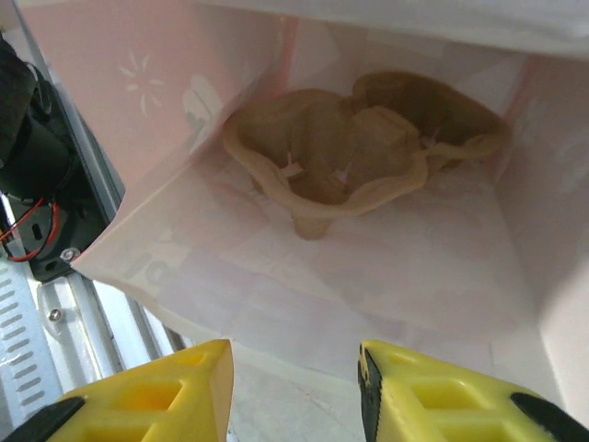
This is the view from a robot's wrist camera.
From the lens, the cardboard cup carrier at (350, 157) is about 0.26 m away.
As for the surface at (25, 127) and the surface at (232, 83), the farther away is the surface at (25, 127).
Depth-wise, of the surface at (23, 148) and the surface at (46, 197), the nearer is the surface at (23, 148).
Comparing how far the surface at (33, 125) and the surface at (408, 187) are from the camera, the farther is the surface at (33, 125).
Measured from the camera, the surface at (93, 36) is 0.11 m away.
